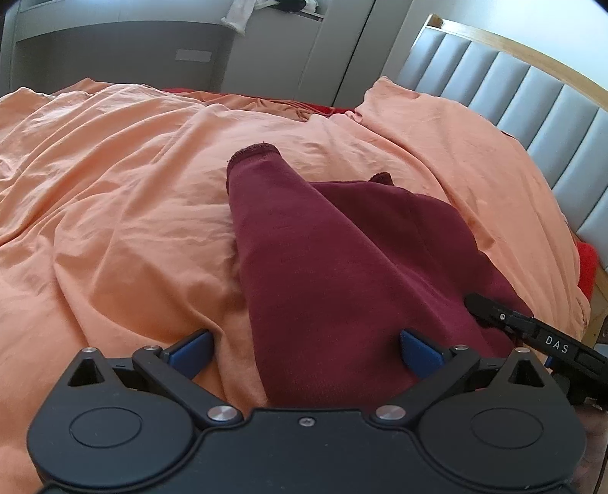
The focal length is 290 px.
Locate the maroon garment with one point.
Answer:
(323, 258)

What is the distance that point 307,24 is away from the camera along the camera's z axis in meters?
1.319

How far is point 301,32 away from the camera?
135.0cm

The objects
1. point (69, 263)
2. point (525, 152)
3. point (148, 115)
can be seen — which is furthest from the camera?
point (525, 152)

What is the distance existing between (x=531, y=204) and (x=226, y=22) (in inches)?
61.15

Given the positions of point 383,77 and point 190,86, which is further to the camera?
point 190,86

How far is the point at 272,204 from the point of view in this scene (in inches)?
6.45

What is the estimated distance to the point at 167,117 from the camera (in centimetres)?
40.5

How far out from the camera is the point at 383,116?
24.41 inches

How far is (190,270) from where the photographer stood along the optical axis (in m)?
0.163

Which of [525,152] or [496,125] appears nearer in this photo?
[525,152]

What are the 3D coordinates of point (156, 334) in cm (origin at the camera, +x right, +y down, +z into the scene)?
(-8.1, 4.6, 13.8)

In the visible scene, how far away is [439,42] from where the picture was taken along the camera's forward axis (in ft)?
3.285

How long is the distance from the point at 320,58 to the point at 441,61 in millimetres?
793

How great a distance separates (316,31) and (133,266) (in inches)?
70.64

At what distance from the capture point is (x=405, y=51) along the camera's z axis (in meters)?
1.493

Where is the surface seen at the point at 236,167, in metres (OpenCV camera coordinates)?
(-0.045, -0.053, 0.183)

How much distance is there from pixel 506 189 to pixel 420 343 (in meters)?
0.457
